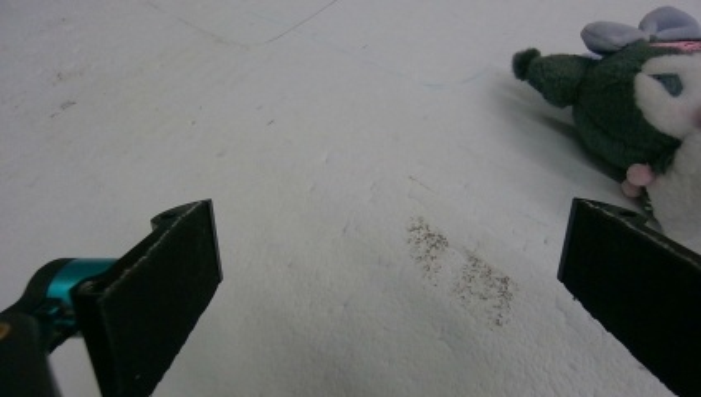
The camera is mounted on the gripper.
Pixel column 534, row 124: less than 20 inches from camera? Yes
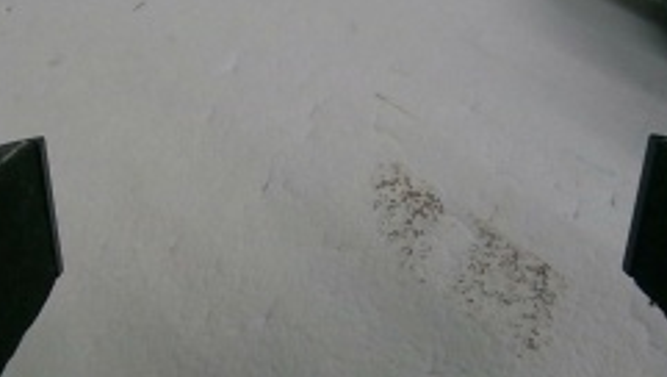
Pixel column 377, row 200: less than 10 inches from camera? Yes
